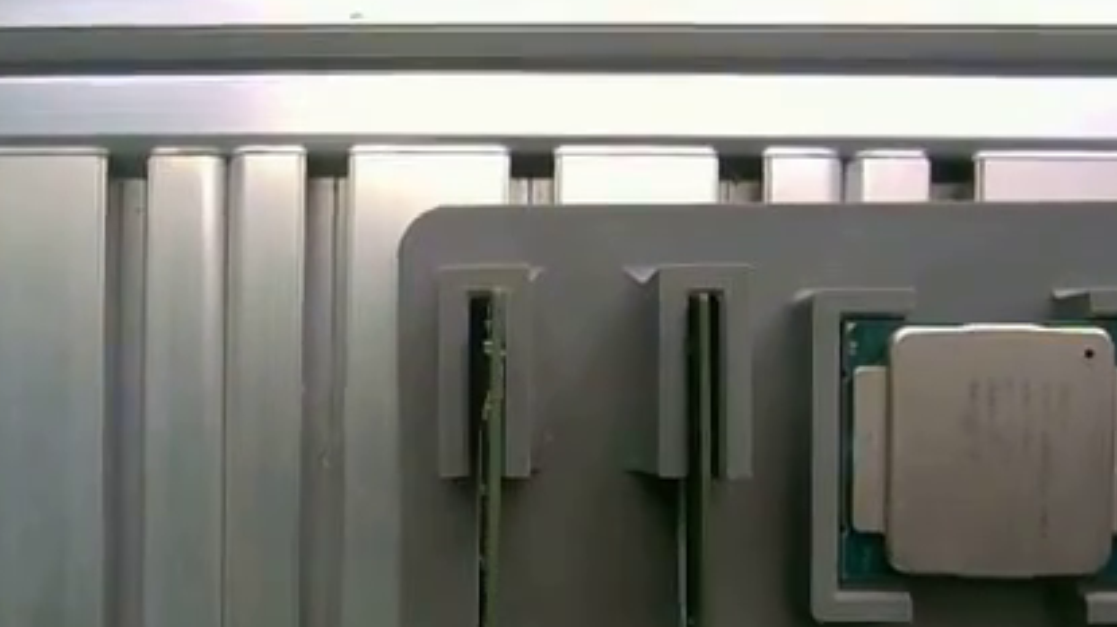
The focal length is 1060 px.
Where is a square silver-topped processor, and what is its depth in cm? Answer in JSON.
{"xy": [1002, 404], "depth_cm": 18.0}
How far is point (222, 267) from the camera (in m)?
0.209
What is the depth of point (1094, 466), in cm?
18.0
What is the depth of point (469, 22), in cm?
20.5
